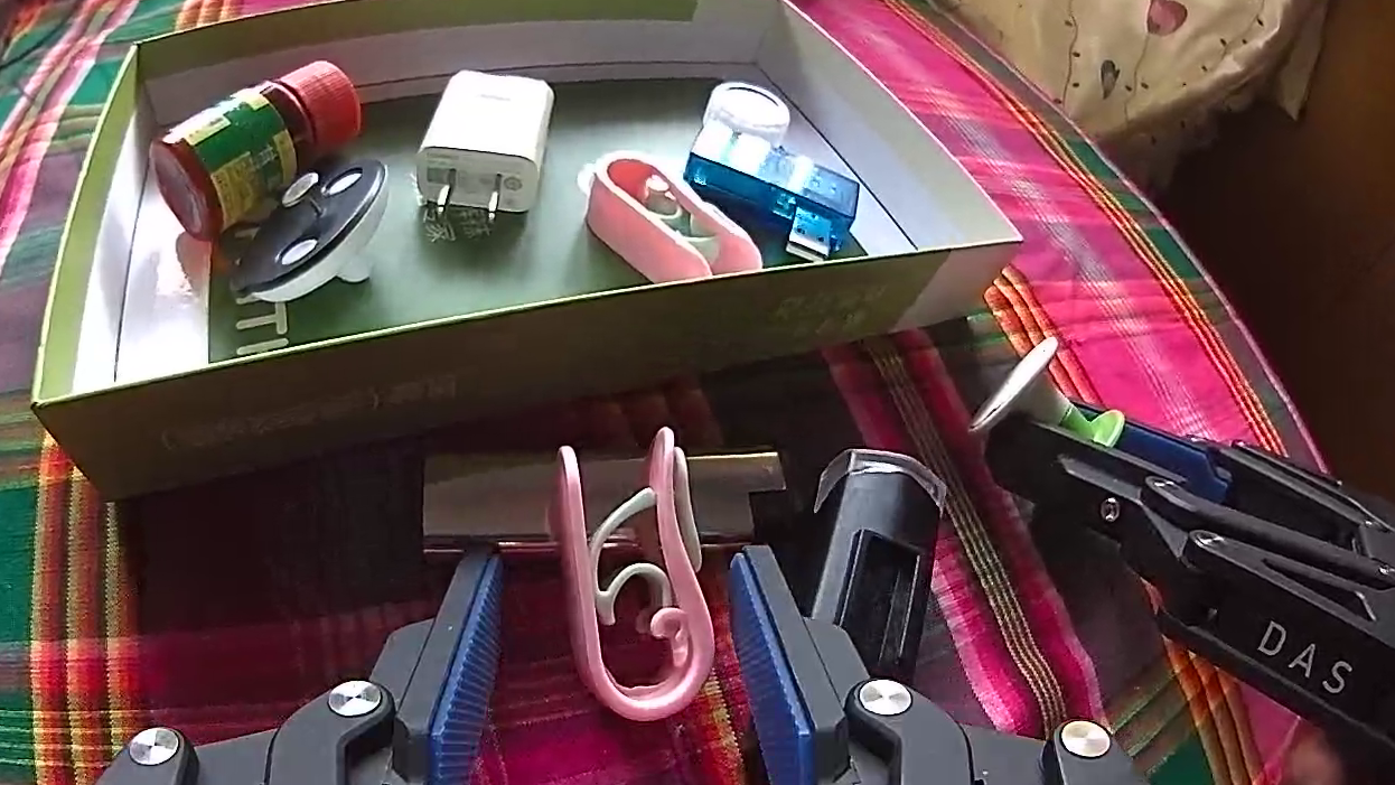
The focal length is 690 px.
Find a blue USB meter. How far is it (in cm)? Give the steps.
Location: (766, 185)
Edge pixels: (689, 155), (849, 229)
Apparent size = sqrt((849 - 689)^2 + (229 - 155)^2) = 176 px
Actual size: about 5.2 cm
Distance from the camera = focal length * actual size / apparent size = 690 * 5.2 / 176 = 20.4 cm
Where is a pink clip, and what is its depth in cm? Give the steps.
Location: (679, 615)
Edge pixels: (567, 588), (698, 568)
Apparent size = sqrt((698 - 567)^2 + (588 - 568)^2) = 133 px
Actual size: about 2.1 cm
Distance from the camera = focal length * actual size / apparent size = 690 * 2.1 / 133 = 10.9 cm
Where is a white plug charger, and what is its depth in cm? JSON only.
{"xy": [479, 155], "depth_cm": 16.9}
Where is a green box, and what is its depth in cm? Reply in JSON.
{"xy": [162, 382], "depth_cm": 9.7}
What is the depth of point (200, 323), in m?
0.14
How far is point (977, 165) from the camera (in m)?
0.26
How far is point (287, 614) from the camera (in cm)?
11.5
